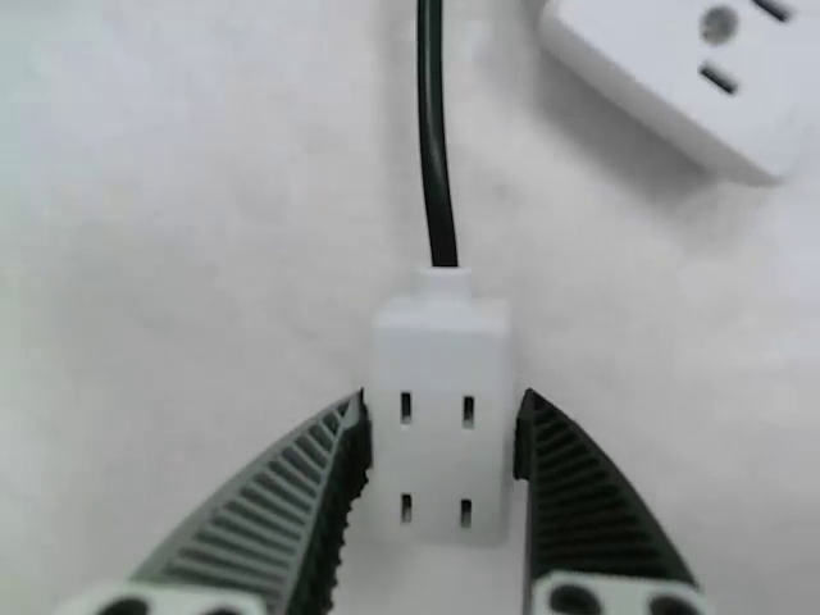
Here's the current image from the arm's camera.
The real-world width of the white outlet socket is close to 1.1 inches.
In the real world, the longest dimension of the white outlet socket is about 2.2 inches.
